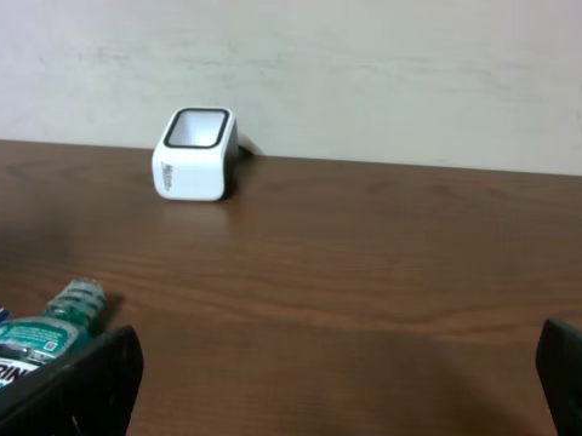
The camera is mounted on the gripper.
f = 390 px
In this image, the Listerine bottle located at (33, 339) sits on the gripper's left.
The approach-axis offset between the TCP and the Listerine bottle located at (33, 339) is 11.8 centimetres.
